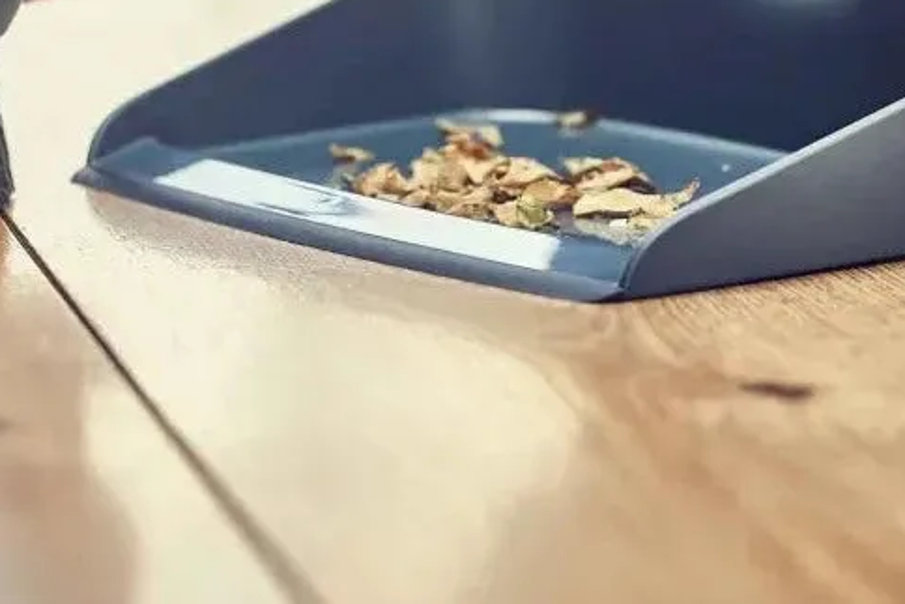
Roughly how far is the dustpan lip seen at (x=337, y=234) from the point at (x=279, y=320) in the actual scene?
Options: 0.067 m | 0.031 m | 0.014 m | 0.145 m
-> 0.067 m
How far off is the dustpan lip seen at (x=337, y=234) from whoever took this picture?
Options: 0.614 m | 1.809 m | 1.054 m | 3.104 m
-> 1.054 m
From the camera, how far is the point at (x=715, y=156)?
Options: 0.408 m | 0.699 m | 1.198 m
-> 1.198 m
Estimate the real-world distance between the point at (x=636, y=17) and the point at (x=715, y=156).
Options: 0.044 m | 0.067 m
-> 0.067 m
What's the depth of the point at (x=636, y=17) in this frame?
Options: 2.338 m | 0.655 m | 1.238 m
-> 1.238 m
Depth to the point at (x=152, y=191), please.
Options: 0.563 m | 1.106 m
-> 1.106 m
